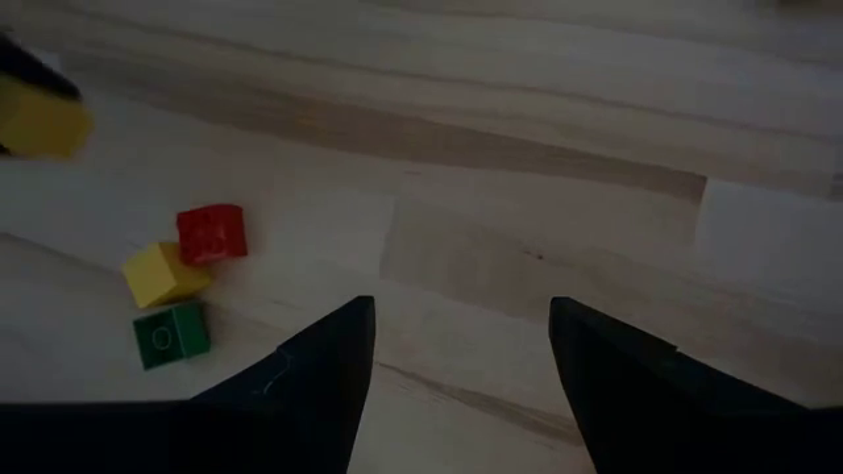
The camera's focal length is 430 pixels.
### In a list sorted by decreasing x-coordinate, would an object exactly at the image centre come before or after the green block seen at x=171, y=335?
Before.

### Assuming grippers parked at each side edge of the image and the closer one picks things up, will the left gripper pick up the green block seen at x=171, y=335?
Yes.

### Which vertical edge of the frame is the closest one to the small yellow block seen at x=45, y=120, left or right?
Left.

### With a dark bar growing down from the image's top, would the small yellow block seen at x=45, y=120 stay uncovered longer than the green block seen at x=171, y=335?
No.

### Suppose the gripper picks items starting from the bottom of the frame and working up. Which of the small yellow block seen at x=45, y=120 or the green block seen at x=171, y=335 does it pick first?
The green block.

